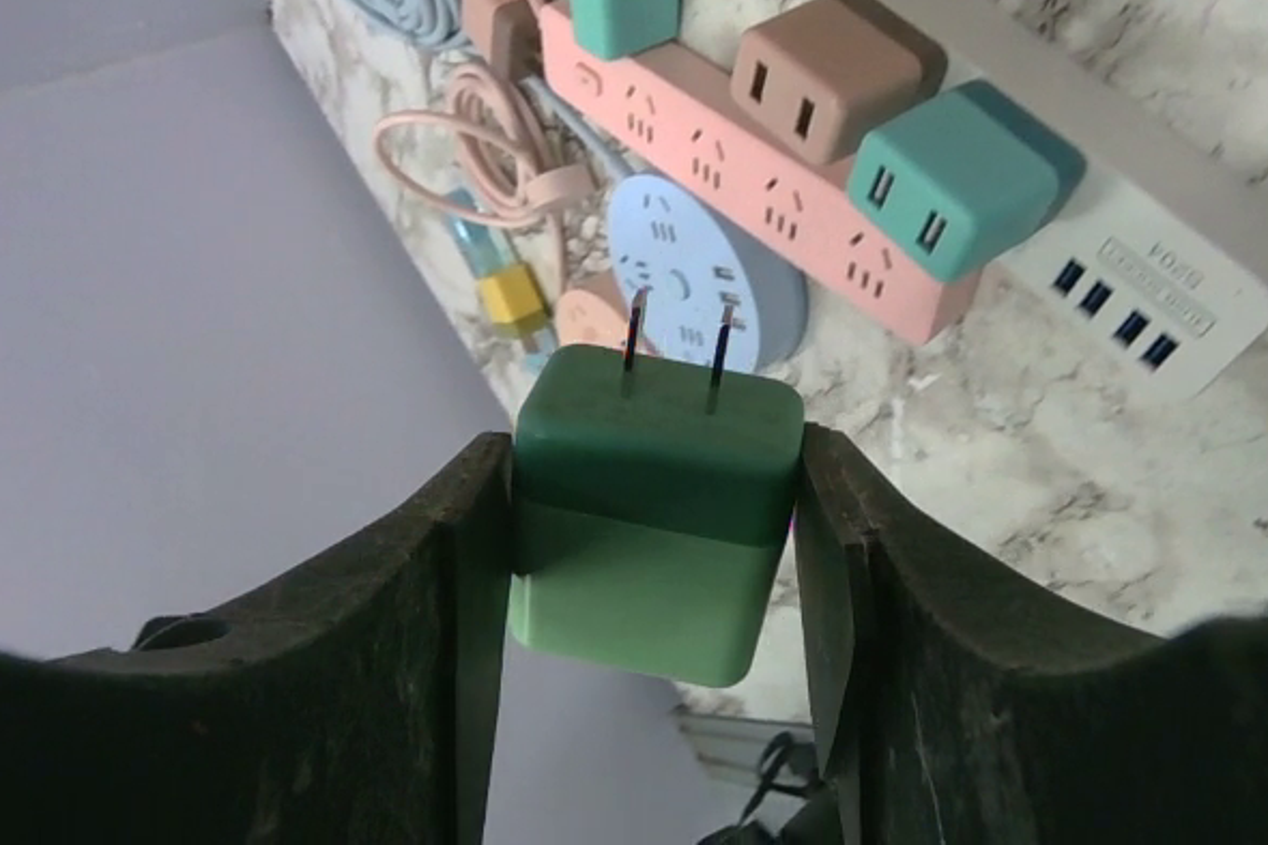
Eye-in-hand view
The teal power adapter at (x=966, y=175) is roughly 5 centimeters across.
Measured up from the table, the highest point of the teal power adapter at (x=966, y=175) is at 8 centimeters.
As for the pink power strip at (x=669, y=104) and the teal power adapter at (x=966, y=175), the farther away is the pink power strip.
